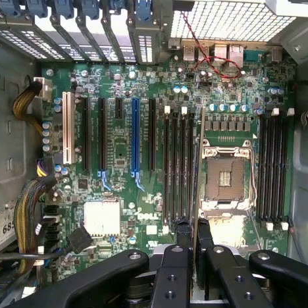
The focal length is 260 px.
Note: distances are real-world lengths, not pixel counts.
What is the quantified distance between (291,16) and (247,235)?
0.262m

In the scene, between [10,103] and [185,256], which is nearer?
[185,256]

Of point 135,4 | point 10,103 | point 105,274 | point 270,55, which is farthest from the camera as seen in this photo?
point 270,55

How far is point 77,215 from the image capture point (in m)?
0.338

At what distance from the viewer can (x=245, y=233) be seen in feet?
1.112

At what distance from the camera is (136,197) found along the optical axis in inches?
13.24

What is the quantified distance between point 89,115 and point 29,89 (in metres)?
0.076

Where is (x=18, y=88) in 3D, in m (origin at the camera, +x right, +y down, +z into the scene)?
(-0.146, -0.071, 0.288)

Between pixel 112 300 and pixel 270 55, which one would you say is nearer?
pixel 112 300

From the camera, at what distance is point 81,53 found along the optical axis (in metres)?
0.294

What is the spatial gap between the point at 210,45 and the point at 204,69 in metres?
0.030

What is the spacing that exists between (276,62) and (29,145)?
1.038 feet

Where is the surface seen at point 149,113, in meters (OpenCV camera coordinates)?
(-0.005, -0.050, 0.321)

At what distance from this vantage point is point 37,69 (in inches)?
12.70

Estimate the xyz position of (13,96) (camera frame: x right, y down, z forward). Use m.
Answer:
(-0.146, -0.060, 0.278)

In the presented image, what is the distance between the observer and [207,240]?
0.417 ft

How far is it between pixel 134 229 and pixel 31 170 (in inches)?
5.71

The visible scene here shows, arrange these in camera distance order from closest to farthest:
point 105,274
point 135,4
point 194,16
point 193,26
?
point 105,274
point 135,4
point 194,16
point 193,26

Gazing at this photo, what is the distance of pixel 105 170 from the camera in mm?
324

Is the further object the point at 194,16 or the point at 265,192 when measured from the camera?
the point at 265,192

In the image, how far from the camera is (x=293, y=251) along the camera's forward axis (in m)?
0.325

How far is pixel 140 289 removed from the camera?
98mm

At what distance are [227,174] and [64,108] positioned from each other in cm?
21.9
